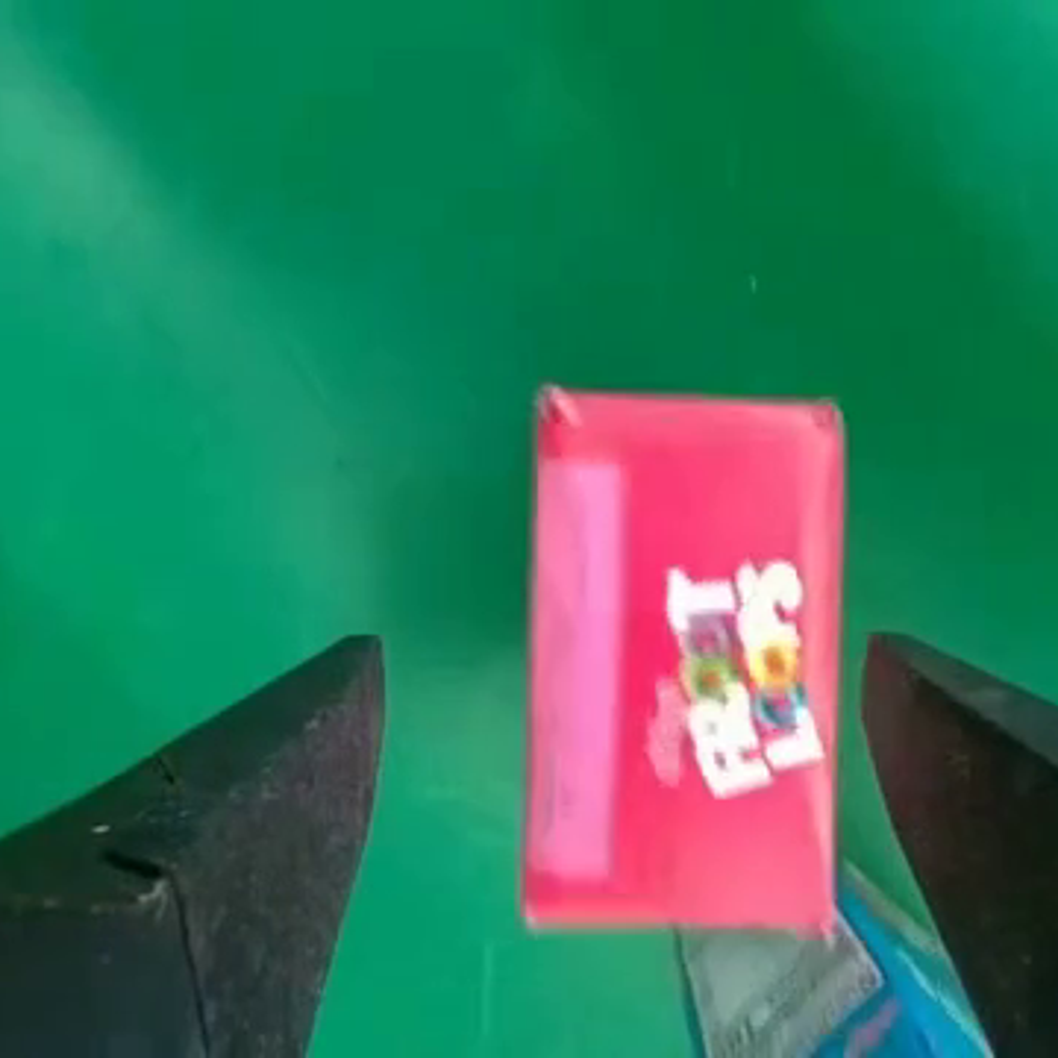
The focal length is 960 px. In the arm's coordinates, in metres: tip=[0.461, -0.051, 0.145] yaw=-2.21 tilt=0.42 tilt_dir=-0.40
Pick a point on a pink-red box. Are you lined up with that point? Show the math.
Pink-red box: at (683, 662)
Where the gripper would land: (652, 674)
Error right in the image ≈ 0.004 m
Error up in the image ≈ 0.002 m
Image right, in the arm's axes = (cos(yaw), sin(yaw)) = (cos(-2.21), sin(-2.21)) = (-0.597, -0.803)
Image up, in the arm's axes = (-sin(yaw), cos(yaw)) = (0.803, -0.597)
Move = error right × image right + error up × image up = 0.004 × (-0.597, -0.803) + 0.002 × (0.803, -0.597) = (-0.001, -0.004) m
Target = tip + move = (0.461, -0.051) + (-0.001, -0.004) = (0.460, -0.055) m
Length of the move = √((-0.001)² + (-0.004)²) = 0.004 m
Lined up (within 0.02 m)? 0.004 < 0.02, so yes
